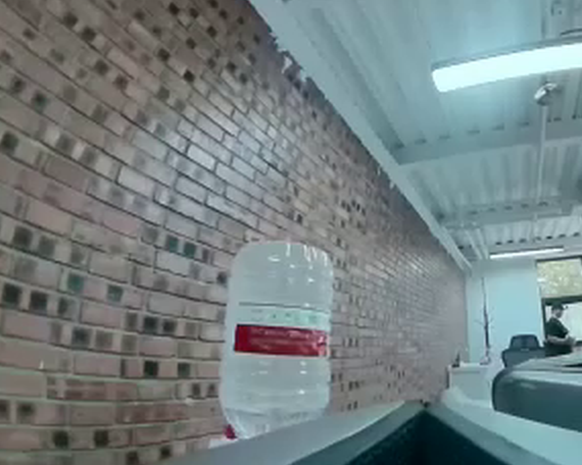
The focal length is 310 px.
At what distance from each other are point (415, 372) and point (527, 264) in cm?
284.2

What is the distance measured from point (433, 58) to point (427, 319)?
7.916 ft

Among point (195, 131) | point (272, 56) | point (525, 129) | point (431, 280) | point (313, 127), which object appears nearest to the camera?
point (195, 131)

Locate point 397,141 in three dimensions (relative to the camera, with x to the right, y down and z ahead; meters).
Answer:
(0.912, -0.843, 2.636)

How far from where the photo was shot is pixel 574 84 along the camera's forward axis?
144.9cm

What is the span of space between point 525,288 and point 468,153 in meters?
2.795

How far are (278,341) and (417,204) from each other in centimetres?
267.8

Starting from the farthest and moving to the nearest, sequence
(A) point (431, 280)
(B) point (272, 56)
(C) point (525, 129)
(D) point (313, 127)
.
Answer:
(A) point (431, 280), (C) point (525, 129), (D) point (313, 127), (B) point (272, 56)

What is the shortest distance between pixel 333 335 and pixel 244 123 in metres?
1.060

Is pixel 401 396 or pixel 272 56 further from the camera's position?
pixel 401 396

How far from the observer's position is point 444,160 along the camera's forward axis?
7.976 ft

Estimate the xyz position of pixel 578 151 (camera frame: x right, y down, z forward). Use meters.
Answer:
(2.639, -0.843, 2.001)

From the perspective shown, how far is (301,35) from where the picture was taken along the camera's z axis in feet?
5.124

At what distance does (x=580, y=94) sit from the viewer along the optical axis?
149.3 cm

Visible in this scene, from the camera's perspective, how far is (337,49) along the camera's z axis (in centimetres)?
188.3

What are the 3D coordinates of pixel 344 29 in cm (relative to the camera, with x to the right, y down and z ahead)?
(23.5, -126.5, 174.9)

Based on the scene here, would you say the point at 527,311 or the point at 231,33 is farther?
the point at 527,311

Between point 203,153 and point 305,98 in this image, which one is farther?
point 305,98

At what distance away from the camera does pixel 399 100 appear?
2189 mm

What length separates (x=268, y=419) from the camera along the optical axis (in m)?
0.571

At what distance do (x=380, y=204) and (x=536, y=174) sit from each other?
1904mm

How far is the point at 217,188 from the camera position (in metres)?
1.126

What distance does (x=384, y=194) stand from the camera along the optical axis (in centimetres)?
232.6
